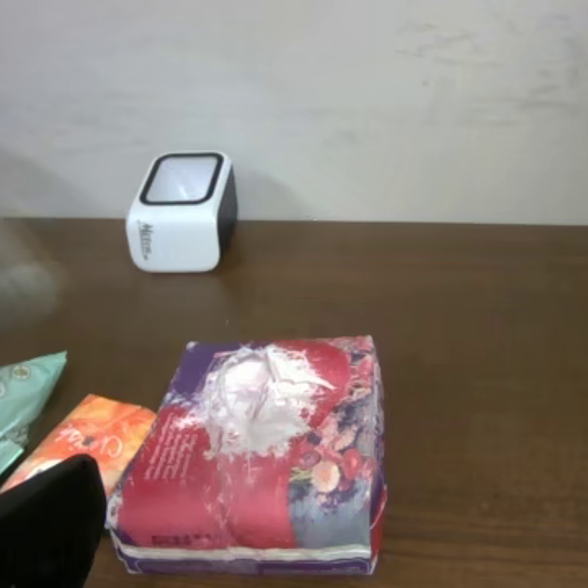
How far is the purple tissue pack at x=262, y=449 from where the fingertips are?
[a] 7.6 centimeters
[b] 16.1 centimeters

[b] 16.1 centimeters

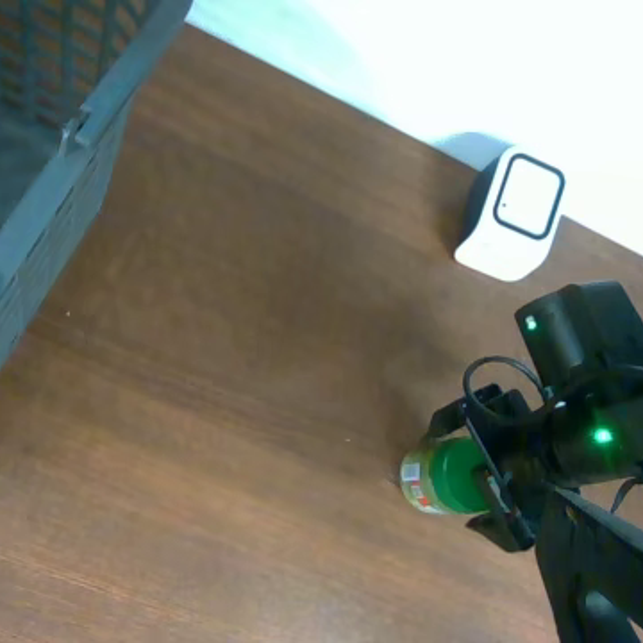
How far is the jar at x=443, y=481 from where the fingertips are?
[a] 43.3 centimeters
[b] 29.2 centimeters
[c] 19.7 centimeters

[a] 43.3 centimeters

